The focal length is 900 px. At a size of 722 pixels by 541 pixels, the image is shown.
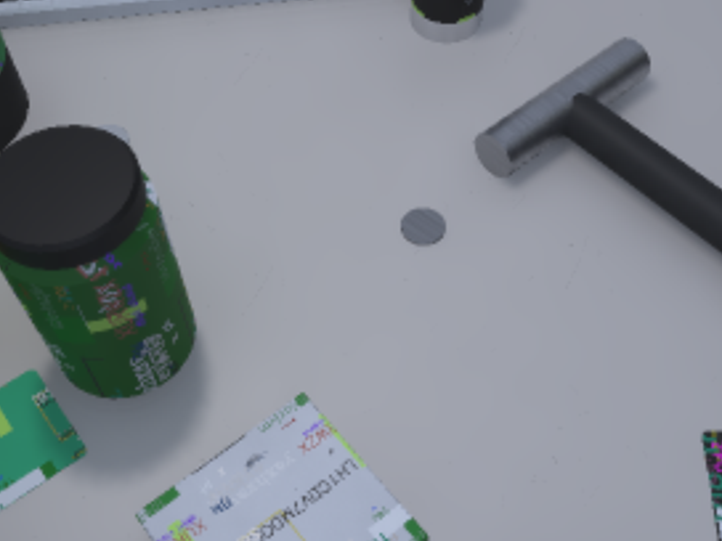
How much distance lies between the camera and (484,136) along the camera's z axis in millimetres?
471

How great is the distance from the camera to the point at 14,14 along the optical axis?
0.544 m

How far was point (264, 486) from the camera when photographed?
351mm

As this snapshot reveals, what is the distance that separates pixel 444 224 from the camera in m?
0.464

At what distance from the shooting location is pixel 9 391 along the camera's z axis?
1.357 feet

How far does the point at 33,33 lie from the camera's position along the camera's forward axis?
55.1 cm

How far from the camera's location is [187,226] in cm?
46.7

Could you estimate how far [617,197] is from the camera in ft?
1.560
